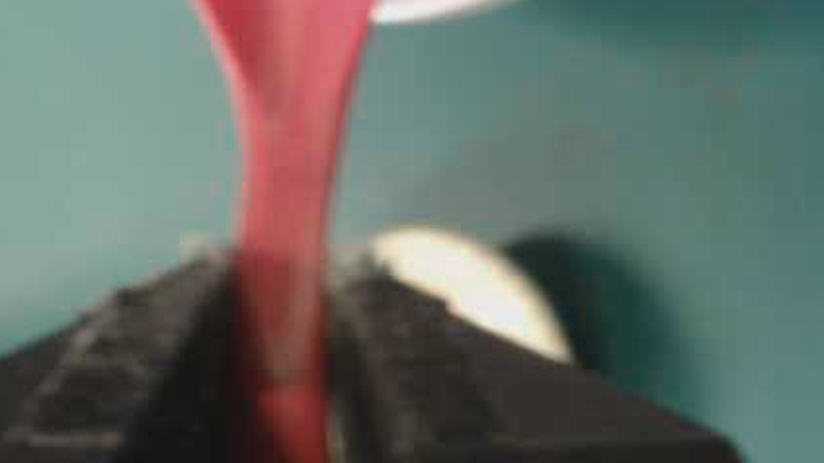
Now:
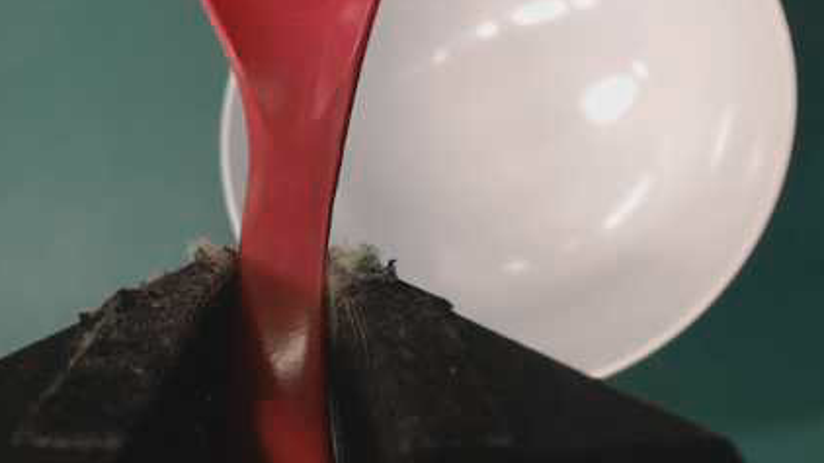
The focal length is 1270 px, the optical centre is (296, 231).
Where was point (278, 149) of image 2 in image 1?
moved
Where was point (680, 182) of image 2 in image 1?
out of view
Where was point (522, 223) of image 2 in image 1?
out of view
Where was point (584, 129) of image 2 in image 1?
out of view
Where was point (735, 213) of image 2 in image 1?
out of view
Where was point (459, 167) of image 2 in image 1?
out of view
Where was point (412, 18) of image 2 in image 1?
out of view
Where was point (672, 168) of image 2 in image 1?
out of view
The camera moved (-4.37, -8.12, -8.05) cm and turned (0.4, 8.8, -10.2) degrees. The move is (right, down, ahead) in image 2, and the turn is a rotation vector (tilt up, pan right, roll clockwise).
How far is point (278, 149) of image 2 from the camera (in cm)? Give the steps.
Same point in image 1: it moved, so can't triangulate
Estimated depth: about 16.7 cm
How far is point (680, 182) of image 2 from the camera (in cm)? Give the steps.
Same point in image 1: out of view, so can't triangulate
Estimated depth: about 35.1 cm
